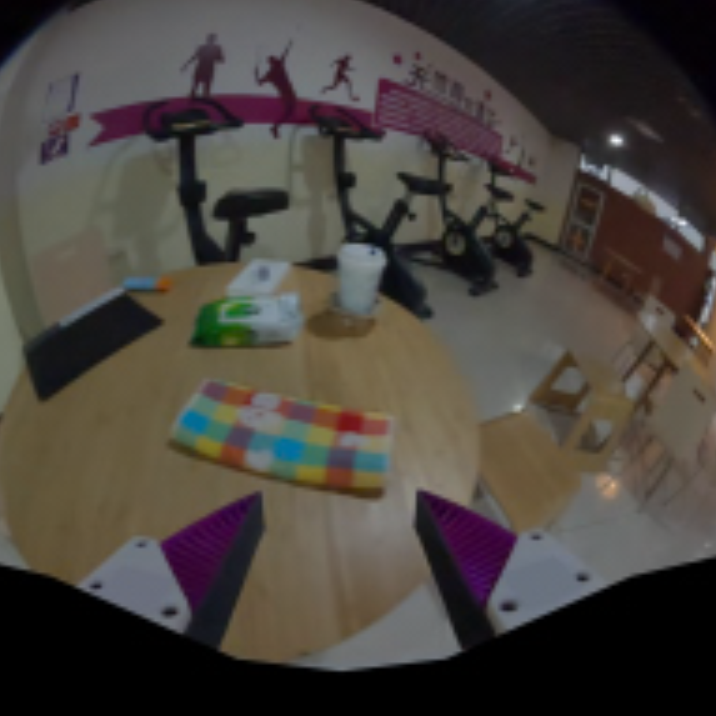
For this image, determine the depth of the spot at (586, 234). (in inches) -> approximately 220.3 inches
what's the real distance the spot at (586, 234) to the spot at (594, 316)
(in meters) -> approximately 3.666 meters
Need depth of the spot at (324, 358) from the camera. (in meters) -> approximately 0.582 meters
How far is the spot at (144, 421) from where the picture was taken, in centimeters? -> approximately 40.0 centimeters
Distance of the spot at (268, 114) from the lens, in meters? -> approximately 1.731 meters
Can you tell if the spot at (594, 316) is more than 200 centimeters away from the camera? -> yes
